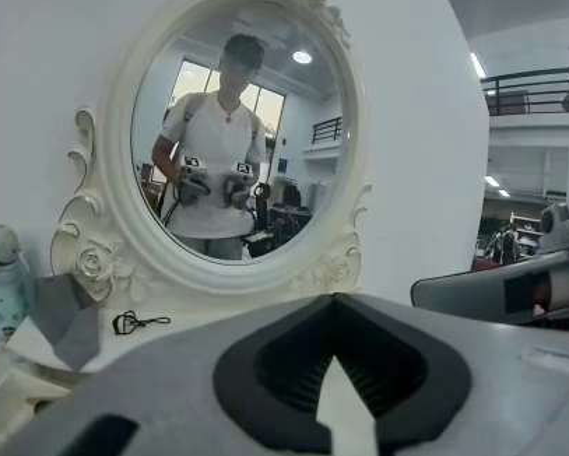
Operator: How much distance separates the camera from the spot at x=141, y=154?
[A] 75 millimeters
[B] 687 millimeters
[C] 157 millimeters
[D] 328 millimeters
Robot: D
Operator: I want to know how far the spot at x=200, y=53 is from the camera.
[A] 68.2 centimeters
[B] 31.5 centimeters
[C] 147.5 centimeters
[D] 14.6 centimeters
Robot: B
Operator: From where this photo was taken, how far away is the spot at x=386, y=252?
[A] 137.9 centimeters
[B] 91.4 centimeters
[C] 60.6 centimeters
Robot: C
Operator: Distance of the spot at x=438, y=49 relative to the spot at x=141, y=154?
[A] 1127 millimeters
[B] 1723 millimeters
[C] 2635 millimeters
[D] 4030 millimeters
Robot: A
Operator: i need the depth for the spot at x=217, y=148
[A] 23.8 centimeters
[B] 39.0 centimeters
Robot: B
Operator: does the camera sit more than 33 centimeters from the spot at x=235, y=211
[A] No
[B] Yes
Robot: B
